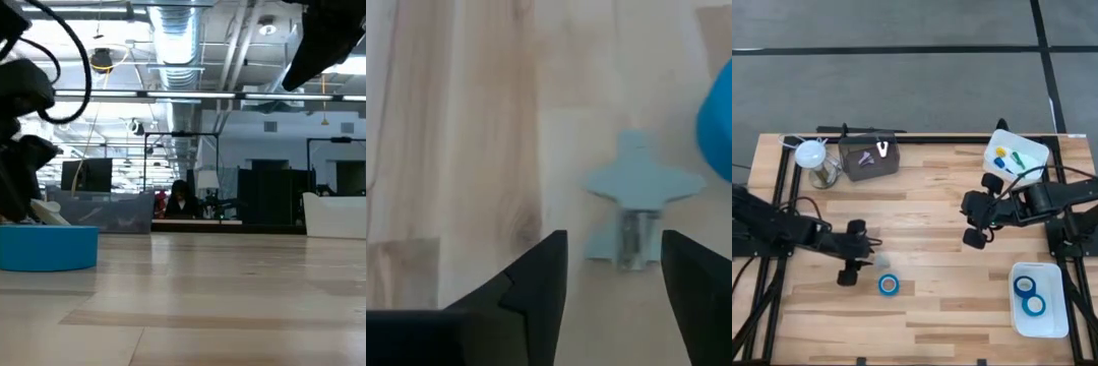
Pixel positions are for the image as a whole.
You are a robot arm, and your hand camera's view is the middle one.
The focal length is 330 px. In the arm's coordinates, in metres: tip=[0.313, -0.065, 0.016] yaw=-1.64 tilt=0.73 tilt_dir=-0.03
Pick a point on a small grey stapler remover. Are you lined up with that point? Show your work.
Small grey stapler remover: at (632, 203)
Going straight down, the gripper lands at: (614, 257)
Error right in the picture ≈ 0.004 m
Error up in the picture ≈ 0.009 m
Picture right, in the arm's axes = (cos(yaw), sin(yaw)) = (cos(-1.64), sin(-1.64)) = (-0.069, -0.998)
Picture up, in the arm's axes = (-sin(yaw), cos(yaw)) = (0.998, -0.069)
Move = error right · picture right + error up · picture up = 0.004 · (-0.069, -0.998) + 0.009 · (0.998, -0.069) = (0.009, -0.005) m
Goal = tip + move = (0.313, -0.065) + (0.009, -0.005) = (0.322, -0.070) m
Distance to move = √(0.009² + (-0.005)²) = 0.010 m
Lined up (within 0.02 m)? 0.010 < 0.02, so yes
